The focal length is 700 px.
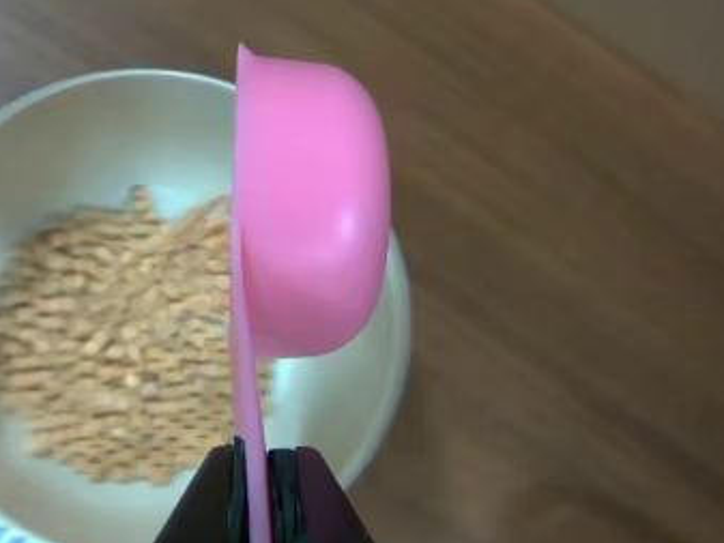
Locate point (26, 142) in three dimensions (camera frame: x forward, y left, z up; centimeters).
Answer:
(23.5, 12.1, 4.6)

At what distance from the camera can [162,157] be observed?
274 millimetres

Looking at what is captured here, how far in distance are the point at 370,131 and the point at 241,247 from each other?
0.122 ft

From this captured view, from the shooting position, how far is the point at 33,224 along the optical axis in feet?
0.85

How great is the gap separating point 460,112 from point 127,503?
287 mm

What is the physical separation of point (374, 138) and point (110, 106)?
142 millimetres

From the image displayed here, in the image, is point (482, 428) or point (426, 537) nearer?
point (426, 537)

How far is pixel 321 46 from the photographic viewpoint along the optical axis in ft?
1.31

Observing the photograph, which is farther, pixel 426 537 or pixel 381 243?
pixel 426 537

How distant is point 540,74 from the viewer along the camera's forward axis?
453 millimetres

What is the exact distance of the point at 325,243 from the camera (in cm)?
13.5

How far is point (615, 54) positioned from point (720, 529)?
0.29m

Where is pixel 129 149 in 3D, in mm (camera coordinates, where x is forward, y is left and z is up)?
(265, 92, 48)

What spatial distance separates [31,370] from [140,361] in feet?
0.13

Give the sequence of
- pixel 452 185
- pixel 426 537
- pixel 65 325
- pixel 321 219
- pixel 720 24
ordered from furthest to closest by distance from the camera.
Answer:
pixel 720 24 → pixel 452 185 → pixel 426 537 → pixel 65 325 → pixel 321 219

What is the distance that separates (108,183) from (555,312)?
25.1 cm

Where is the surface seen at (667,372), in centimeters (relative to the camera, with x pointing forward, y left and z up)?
(41.6, -16.7, -5.5)

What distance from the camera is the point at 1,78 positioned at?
0.33 metres

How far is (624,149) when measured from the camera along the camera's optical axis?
45.7 cm

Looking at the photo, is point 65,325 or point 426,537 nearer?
point 65,325

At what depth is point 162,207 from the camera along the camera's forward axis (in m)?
0.29

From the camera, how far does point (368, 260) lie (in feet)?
0.47

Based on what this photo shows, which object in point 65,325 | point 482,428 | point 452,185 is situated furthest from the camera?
point 452,185
